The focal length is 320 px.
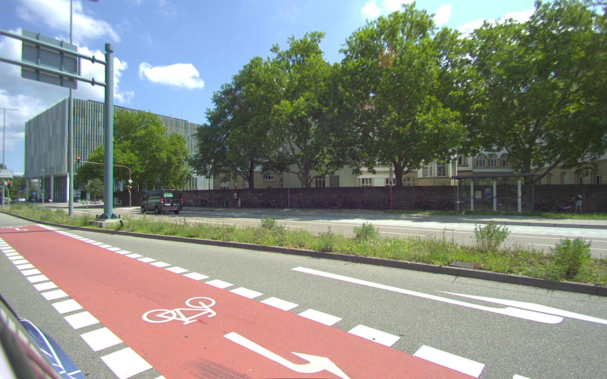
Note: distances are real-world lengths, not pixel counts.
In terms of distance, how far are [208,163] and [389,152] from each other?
2183cm

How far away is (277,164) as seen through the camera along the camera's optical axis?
3725 centimetres

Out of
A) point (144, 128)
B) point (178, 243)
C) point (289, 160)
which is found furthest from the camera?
point (144, 128)

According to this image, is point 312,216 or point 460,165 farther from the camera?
point 460,165

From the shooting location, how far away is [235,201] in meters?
38.9

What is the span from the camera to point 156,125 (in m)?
54.5

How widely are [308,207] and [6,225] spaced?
928 inches

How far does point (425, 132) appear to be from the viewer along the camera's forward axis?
74.6 feet

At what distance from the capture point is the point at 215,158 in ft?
113

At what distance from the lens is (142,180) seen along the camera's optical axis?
53.4 m

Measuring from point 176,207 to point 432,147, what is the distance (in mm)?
21824

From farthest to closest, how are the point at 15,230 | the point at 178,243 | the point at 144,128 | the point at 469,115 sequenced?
the point at 144,128 > the point at 469,115 > the point at 15,230 > the point at 178,243

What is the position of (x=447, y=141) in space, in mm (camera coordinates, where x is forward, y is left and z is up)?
(24275, -11429, 3525)

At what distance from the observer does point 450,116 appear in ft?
74.0

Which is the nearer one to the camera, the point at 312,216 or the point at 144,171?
the point at 312,216

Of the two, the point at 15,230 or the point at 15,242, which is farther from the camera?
the point at 15,230

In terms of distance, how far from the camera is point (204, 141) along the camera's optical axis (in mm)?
35003

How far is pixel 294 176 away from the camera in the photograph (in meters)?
44.9

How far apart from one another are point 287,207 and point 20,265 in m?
29.0

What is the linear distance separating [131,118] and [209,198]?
905 inches

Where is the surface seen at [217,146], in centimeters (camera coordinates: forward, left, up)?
(3421, 888, 442)

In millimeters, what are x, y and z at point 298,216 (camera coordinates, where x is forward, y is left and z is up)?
(25787, -17, -2261)

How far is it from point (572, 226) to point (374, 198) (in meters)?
17.3
